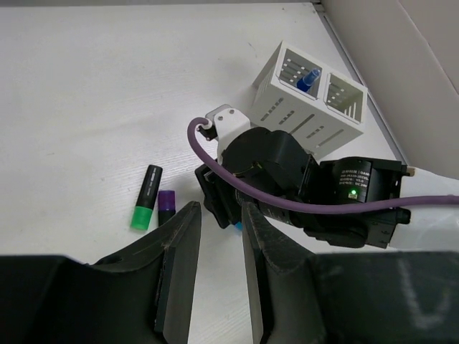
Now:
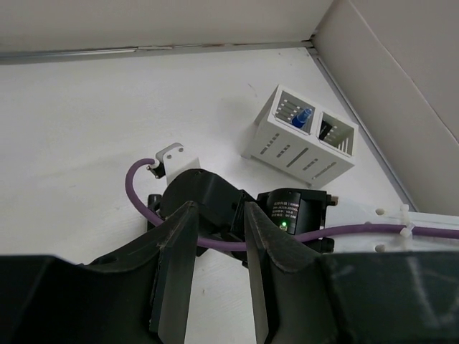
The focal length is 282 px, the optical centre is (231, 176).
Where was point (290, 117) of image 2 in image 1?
[292, 79]
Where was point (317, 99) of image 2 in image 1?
[324, 60]
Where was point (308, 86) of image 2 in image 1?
[312, 46]
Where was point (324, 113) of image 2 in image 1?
[332, 75]
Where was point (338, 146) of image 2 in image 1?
[344, 112]
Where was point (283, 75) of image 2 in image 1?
[286, 33]
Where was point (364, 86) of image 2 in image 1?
[373, 46]
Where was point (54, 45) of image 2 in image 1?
out of view
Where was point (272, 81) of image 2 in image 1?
[274, 39]
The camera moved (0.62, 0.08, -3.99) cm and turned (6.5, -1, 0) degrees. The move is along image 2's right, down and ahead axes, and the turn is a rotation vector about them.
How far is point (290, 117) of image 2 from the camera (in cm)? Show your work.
Match in image 1: (292, 79)
Lens distortion: small
Without the rotation = (292, 79) rotated by (-6.5, 1, 0) degrees = (295, 113)
Shift in x = 295 - 290 = 5 px, too small to triangulate
Estimated depth ~ 59.5 cm
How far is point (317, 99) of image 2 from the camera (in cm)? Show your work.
Match in image 1: (324, 60)
Lens distortion: small
Without the rotation = (324, 60) rotated by (-6.5, 1, 0) degrees = (326, 95)
Shift in x = 326 - 317 = 9 px, too small to triangulate
Estimated depth ~ 76.7 cm
